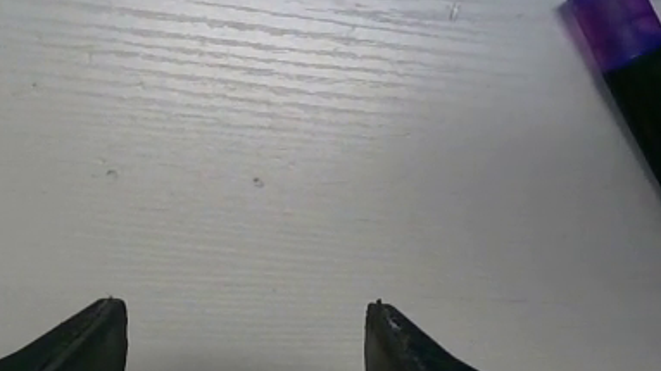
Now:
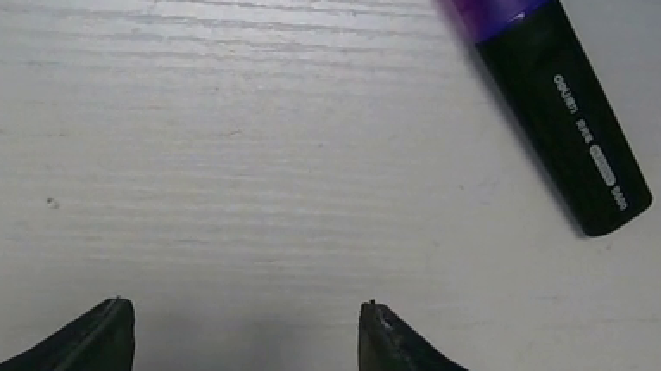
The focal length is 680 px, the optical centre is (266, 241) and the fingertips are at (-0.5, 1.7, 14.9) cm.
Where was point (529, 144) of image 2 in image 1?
[642, 156]
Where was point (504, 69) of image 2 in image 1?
[625, 94]
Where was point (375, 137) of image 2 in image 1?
[517, 144]
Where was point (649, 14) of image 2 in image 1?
out of view
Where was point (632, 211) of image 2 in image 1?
out of view
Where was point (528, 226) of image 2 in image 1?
[638, 224]
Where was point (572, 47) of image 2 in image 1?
out of view
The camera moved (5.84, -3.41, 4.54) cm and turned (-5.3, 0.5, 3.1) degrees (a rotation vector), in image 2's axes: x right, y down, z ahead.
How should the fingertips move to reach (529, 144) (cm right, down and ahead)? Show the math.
In image 1: (642, 156)
Lens distortion: small
With the camera's turn undone = (642, 156) rotated by (5.3, -0.5, -3.1) degrees = (634, 71)
Disparity in x = 634 - 529 = 105 px
Pixels from centre = 634 - 266 = 368 px
Depth = (focal length · move right - pixels from centre · move ahead) / disparity = (680 · 5.84 - 368 · 4.54) / 105 = (3971.2 - 1670.72) / 105 = 2300.48 / 105 = 21.9 cm
Right of the camera = (x - centre x) · depth / focal length = (529 - 266) · 21.9 / 680 = 8.5 cm
Down from the camera = (y - centre y) · depth / focal length = (144 - 241) · 21.9 / 680 = -3.1 cm
From the fingertips = (right, down, depth) - fingertips = (8.5, -3.1, 21.9) - (-0.5, 1.7, 14.9) = (9.0, -4.8, 7.0) cm
Between the fingers? no
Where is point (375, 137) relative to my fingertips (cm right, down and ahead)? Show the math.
In image 1: (517, 144)
Lens distortion: small
With the camera's turn undone = (517, 144) rotated by (5.3, -0.5, -3.1) degrees = (507, 66)
Disparity in x = 507 - 375 = 132 px
Pixels from centre = 507 - 266 = 241 px
Depth = (focal length · move right - pixels from centre · move ahead) / disparity = (680 · 5.84 - 241 · 4.54) / 132 = (3971.2 - 1094.14) / 132 = 2877.06 / 132 = 21.8 cm
Right of the camera = (x - centre x) · depth / focal length = (375 - 266) · 21.8 / 680 = 3.5 cm
Down from the camera = (y - centre y) · depth / focal length = (137 - 241) · 21.8 / 680 = -3.3 cm
From the fingertips = (right, down, depth) - fingertips = (3.5, -3.3, 21.8) - (-0.5, 1.7, 14.9) = (4.0, -5.0, 6.9) cm
Between the fingers? no
